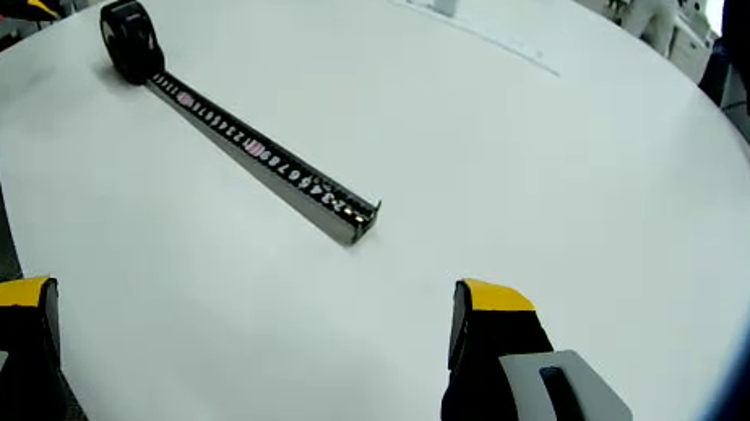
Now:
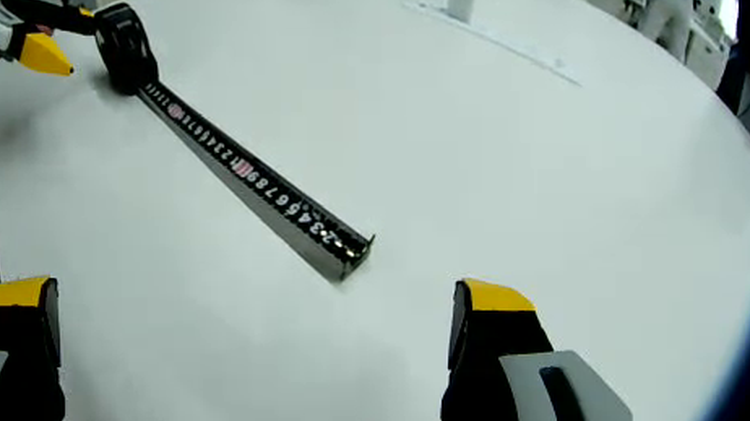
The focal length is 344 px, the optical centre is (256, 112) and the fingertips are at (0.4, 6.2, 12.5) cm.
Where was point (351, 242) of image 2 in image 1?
[360, 209]
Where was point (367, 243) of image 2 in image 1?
[374, 209]
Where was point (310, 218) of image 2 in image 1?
[321, 190]
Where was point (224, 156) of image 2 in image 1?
[237, 138]
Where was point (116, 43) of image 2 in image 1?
[125, 35]
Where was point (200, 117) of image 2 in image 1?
[210, 104]
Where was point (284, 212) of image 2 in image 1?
[297, 185]
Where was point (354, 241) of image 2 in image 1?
[362, 208]
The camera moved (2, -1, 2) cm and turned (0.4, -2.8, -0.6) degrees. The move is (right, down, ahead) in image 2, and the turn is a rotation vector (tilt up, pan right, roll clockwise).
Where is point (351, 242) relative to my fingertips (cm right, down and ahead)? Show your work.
Match in image 1: (360, 209)
Lens distortion: too large to triangulate
Depth by eye ≈ 17.4 cm
Right of the camera ≈ 5.2 cm
Down from the camera ≈ 7.1 cm
Offset = (right, down, depth) - fingertips = (5.2, 7.1, 17.4) - (0.4, 6.2, 12.5) = (4.8, 0.9, 4.9) cm
Between the fingers? no
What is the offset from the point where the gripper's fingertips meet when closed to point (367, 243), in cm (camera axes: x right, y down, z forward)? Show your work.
Match in image 1: (374, 209)
Lens distortion: too large to triangulate
Depth by eye ≈ 17.2 cm
Right of the camera ≈ 6.1 cm
Down from the camera ≈ 7.1 cm
Offset = (right, down, depth) - fingertips = (6.1, 7.1, 17.2) - (0.4, 6.2, 12.5) = (5.7, 0.9, 4.7) cm
Between the fingers? no
